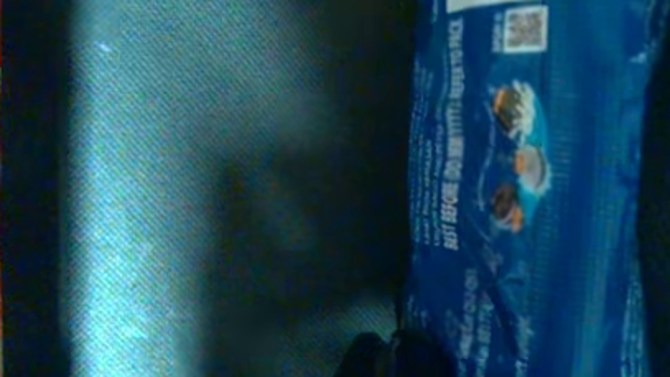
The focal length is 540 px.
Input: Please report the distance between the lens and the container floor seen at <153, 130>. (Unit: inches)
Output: about 4.0 in
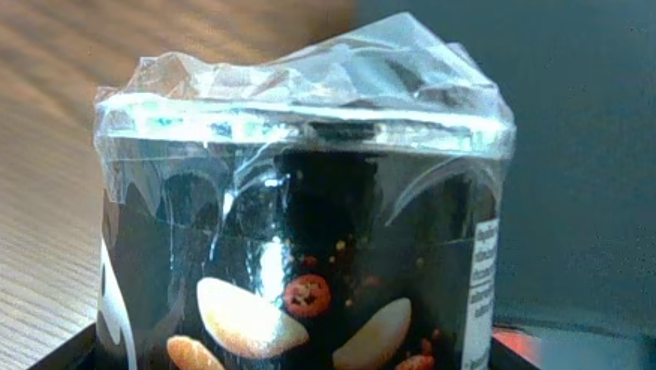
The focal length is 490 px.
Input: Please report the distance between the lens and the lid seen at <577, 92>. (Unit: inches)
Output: about 9.1 in
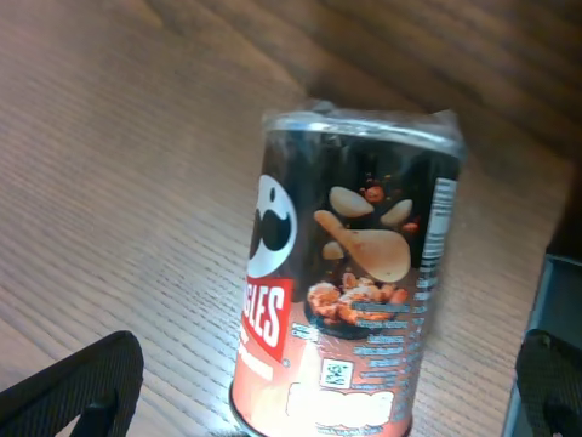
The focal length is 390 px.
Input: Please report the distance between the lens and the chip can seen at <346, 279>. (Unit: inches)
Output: about 4.3 in
